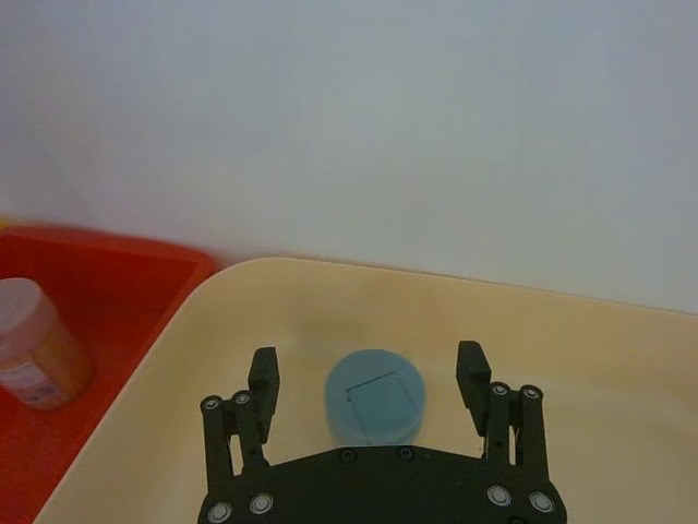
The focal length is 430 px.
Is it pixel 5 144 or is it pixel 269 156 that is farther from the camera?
pixel 5 144

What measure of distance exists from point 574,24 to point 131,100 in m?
0.231

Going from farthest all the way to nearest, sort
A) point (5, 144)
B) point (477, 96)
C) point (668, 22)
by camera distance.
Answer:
point (5, 144)
point (477, 96)
point (668, 22)

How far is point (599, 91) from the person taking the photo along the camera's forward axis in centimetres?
17.6

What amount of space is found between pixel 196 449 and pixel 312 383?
84mm

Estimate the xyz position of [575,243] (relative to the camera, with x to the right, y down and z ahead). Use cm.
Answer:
(11.9, -1.0, 22.6)

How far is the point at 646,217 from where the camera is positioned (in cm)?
20.5

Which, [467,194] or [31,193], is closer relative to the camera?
[467,194]

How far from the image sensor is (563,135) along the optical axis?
7.56 inches

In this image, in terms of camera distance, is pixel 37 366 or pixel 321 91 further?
pixel 37 366

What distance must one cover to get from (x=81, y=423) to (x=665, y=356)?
363mm

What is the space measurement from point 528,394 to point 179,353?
0.193m

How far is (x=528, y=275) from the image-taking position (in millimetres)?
249

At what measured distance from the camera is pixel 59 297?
348 millimetres

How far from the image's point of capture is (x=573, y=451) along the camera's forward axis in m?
0.243

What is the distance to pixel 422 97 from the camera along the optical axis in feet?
0.657

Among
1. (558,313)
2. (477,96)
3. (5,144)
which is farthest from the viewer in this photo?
(5,144)

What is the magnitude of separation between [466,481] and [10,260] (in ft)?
1.200

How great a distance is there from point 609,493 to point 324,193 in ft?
0.745

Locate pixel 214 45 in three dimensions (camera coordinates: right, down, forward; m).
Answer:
(-0.068, -0.109, 0.213)

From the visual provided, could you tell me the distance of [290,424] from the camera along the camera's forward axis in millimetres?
282

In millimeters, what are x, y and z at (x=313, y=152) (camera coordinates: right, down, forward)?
(-21, -61, 239)

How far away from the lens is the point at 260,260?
0.284 m
